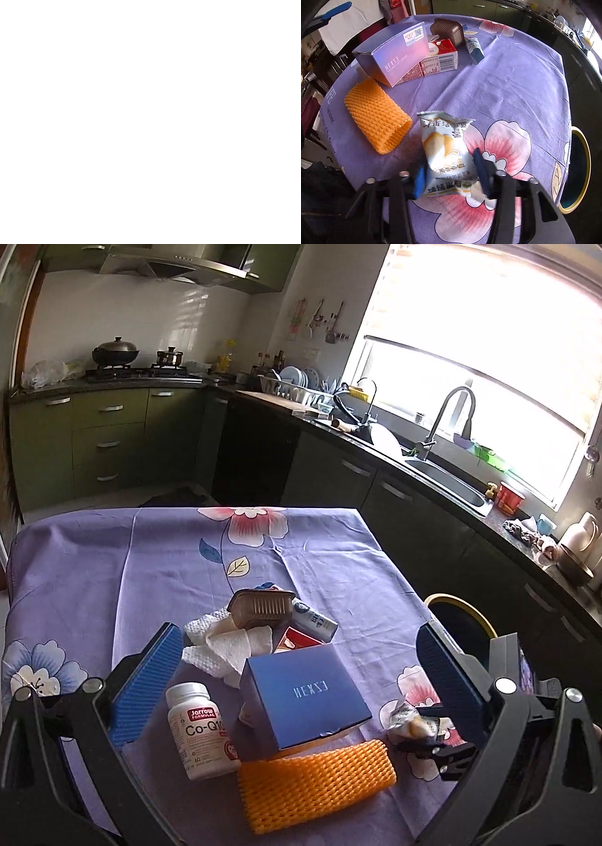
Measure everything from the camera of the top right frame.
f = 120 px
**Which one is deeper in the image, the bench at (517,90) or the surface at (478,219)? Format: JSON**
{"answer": "bench at (517,90)"}

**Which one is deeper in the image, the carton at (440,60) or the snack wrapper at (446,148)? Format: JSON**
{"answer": "carton"}

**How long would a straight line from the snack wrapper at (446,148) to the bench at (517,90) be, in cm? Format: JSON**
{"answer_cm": 14.8}

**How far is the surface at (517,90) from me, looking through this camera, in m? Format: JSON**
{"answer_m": 0.157}

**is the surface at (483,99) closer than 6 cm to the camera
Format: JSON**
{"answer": false}

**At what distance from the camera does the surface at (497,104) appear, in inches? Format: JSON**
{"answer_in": 5.8}

